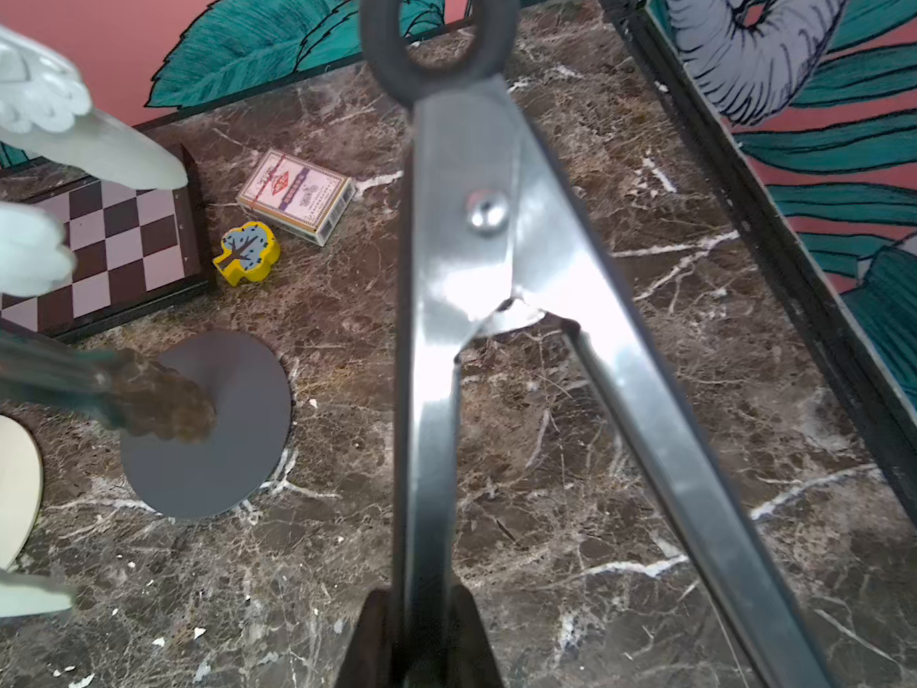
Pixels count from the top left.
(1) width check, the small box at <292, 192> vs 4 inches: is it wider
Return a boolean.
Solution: false
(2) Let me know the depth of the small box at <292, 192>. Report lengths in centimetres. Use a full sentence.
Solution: Looking through the camera, the small box at <292, 192> is about 40.2 centimetres away.
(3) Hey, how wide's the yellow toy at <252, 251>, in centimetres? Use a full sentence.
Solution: The span of the yellow toy at <252, 251> from edge to edge is 5.6 centimetres.
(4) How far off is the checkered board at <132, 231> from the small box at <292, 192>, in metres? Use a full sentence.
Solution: Measured point to point, the small box at <292, 192> and the checkered board at <132, 231> are 0.144 metres apart.
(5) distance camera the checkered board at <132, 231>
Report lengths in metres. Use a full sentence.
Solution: The distance between the lens and the checkered board at <132, 231> is 0.396 metres.
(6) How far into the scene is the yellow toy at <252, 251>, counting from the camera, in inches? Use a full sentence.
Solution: The yellow toy at <252, 251> appears at a camera distance of 15.4 inches.
